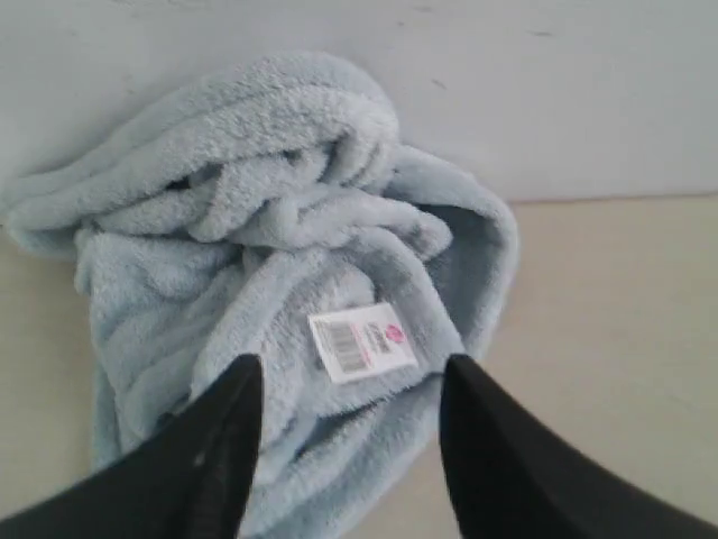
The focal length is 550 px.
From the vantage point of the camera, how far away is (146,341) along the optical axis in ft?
0.911

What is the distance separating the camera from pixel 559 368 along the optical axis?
238 mm

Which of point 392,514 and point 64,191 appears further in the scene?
point 64,191

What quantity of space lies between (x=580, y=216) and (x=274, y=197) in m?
0.152

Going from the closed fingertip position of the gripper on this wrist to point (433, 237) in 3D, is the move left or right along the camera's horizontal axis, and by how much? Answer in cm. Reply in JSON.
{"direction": "right", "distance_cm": 3.4}

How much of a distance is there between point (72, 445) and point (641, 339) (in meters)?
0.293

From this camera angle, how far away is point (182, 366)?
0.256m

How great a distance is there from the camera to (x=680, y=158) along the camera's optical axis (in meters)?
0.267

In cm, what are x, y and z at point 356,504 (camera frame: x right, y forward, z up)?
(-0.1, 23.6, -10.9)

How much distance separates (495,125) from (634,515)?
9.00 inches

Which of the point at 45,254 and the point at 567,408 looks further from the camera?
the point at 45,254

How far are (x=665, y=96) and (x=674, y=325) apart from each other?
0.316 feet

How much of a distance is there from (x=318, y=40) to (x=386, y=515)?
205 mm

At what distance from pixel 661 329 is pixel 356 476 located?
14.3cm

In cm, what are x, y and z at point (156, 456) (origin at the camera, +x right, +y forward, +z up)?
(-2.8, 7.7, -2.9)

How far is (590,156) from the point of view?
27.8 cm

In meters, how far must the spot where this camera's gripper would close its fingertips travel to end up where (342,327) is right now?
0.108

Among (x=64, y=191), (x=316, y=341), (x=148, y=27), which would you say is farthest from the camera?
(x=64, y=191)

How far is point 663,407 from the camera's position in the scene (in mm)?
216

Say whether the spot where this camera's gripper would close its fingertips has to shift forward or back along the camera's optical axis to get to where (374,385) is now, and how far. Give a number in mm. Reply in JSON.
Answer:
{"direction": "forward", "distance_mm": 110}

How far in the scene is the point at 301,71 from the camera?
0.704ft

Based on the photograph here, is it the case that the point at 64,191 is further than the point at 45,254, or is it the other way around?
the point at 45,254

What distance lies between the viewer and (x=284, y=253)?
9.39 inches

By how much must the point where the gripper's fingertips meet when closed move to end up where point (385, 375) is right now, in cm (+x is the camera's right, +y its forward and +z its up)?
(1.2, 11.0, -2.2)

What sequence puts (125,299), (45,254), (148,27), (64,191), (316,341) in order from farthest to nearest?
(45,254)
(64,191)
(125,299)
(148,27)
(316,341)

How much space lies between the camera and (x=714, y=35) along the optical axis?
0.683ft

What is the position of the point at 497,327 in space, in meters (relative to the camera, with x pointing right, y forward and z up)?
(0.065, 0.258, -0.037)
